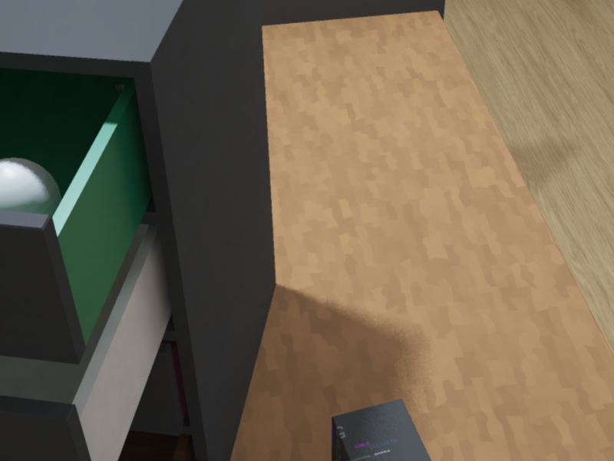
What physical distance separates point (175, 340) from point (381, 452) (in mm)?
221

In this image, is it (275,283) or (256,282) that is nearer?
(256,282)

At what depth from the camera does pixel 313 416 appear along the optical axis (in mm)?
944

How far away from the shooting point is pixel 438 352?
100.5cm

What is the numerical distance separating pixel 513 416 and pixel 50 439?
0.540 m

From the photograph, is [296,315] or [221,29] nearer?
[221,29]

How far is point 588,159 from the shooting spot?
2342mm

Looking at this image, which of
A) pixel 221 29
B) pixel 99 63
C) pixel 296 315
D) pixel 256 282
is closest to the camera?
pixel 99 63

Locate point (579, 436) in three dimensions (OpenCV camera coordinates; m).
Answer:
(0.264, 0.200, 0.921)

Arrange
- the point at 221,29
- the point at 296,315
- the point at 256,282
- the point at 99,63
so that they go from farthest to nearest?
the point at 296,315 > the point at 256,282 > the point at 221,29 > the point at 99,63

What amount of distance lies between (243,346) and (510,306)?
31.7cm

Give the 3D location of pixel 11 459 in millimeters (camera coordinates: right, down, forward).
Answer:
(-173, 133, 555)

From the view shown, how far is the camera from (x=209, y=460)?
813 mm

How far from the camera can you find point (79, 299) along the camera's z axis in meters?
0.525

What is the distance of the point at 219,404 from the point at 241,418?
11.8 cm

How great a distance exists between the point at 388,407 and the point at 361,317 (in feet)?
0.667

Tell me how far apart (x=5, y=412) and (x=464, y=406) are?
541mm

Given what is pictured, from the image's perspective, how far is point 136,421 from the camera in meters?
0.769

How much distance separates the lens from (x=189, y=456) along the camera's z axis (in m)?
0.820

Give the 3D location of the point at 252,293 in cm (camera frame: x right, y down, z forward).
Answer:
(-5.4, 6.3, 94.1)

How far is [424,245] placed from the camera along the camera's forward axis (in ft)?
3.706

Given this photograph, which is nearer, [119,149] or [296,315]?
[119,149]

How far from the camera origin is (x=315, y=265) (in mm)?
1107
